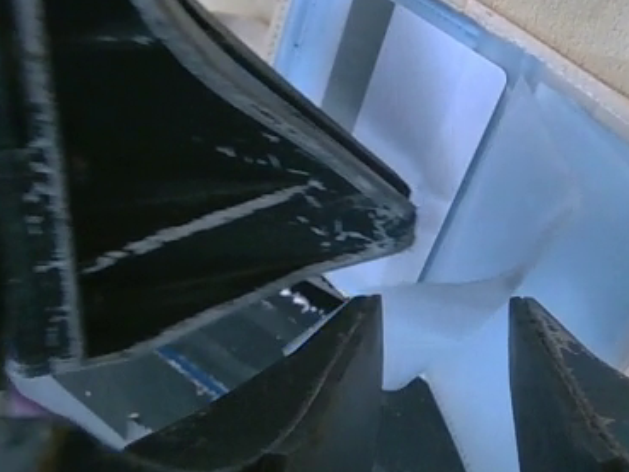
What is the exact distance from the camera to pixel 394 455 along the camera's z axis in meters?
0.245

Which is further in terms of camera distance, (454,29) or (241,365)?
(241,365)

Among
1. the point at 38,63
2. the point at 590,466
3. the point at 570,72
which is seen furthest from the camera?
the point at 570,72

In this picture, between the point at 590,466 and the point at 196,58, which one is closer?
the point at 590,466

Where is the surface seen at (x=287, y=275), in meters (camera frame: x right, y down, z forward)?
(-0.005, 0.008, 0.166)

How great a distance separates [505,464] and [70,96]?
15.4 cm

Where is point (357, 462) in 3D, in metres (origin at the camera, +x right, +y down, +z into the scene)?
(0.006, 0.031, 0.105)

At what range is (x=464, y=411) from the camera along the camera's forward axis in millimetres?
216

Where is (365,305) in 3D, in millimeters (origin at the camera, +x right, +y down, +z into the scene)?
(9, 12, 132)

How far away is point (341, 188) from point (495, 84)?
0.159ft

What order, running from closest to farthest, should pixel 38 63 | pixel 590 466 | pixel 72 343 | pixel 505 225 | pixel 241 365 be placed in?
pixel 590 466, pixel 38 63, pixel 72 343, pixel 505 225, pixel 241 365

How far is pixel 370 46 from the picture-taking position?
0.197m

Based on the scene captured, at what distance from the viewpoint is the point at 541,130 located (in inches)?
6.65

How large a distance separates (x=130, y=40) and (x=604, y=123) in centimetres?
10.2

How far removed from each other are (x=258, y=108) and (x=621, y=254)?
91 millimetres

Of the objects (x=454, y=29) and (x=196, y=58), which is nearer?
(x=196, y=58)

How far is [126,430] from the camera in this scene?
0.374 m

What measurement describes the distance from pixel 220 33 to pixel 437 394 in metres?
0.127

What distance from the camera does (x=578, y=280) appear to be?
17.6 centimetres

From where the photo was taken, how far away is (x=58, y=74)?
4.69 inches

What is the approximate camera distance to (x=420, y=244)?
0.678ft

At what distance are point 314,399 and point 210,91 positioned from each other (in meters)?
0.063

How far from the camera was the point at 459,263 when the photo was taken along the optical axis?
199 mm
